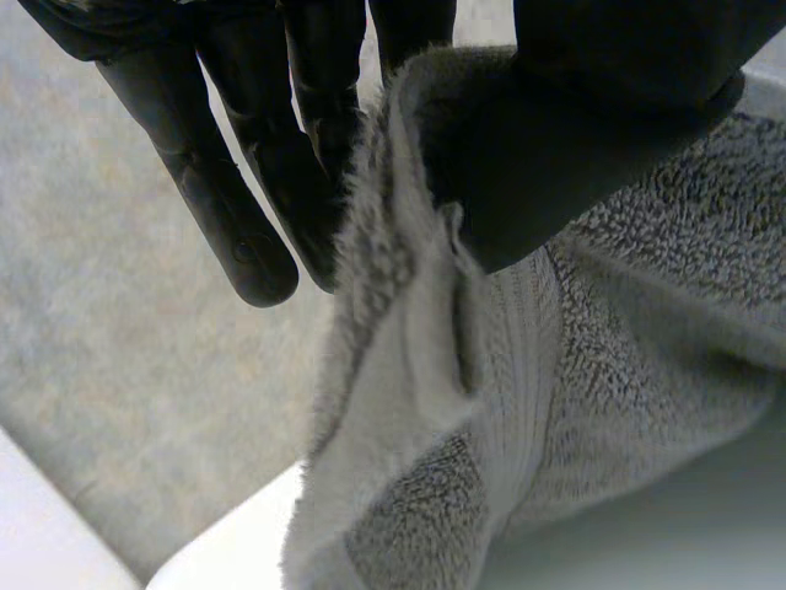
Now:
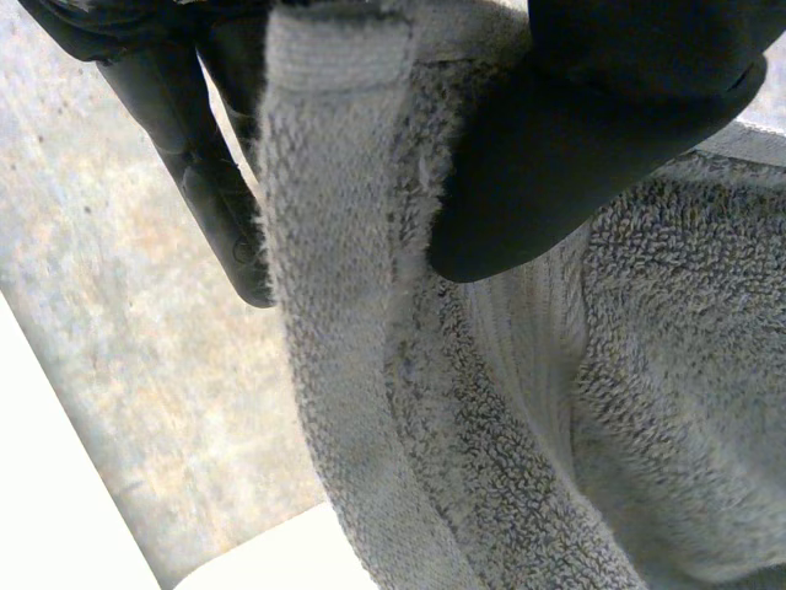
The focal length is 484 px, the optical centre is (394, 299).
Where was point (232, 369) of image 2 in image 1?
[172, 351]
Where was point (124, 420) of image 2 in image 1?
[66, 423]
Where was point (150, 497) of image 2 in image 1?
[110, 494]
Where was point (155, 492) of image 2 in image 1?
[114, 488]
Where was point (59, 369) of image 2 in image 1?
out of view
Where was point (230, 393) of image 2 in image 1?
[174, 376]
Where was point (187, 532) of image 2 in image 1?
[155, 522]
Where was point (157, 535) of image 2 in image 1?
[125, 530]
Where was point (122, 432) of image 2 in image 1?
[66, 434]
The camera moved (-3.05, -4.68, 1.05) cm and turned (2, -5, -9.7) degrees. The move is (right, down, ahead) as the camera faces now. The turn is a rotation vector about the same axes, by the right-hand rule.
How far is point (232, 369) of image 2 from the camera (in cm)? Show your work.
Same point in image 1: (172, 351)
Lens distortion: small
Corrected for the turn = (172, 351) rotated by (-2, 5, 9.7) degrees = (214, 332)
Shift in y = 332 - 369 = -37 px
Pixels from centre = 332 - 299 = 33 px
Depth = (focal length * move down - pixels from centre * move ahead) / shift = (484 * (-4.68) - 33 * 1.05) / (-37) = (-2265.12 - 34.65) / (-37) = -2299.77 / (-37) = 62.2 cm
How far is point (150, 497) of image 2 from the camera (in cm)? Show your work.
Same point in image 1: (110, 494)
Lens distortion: small
Corrected for the turn = (110, 494) rotated by (-2, 5, 9.7) degrees = (132, 458)
Shift in y = 458 - 497 = -39 px
Pixels from centre = 458 - 299 = 159 px
Depth = (focal length * move down - pixels from centre * move ahead) / shift = (484 * (-4.68) - 159 * 1.05) / (-39) = (-2265.12 - 166.95) / (-39) = -2432.07 / (-39) = 62.4 cm
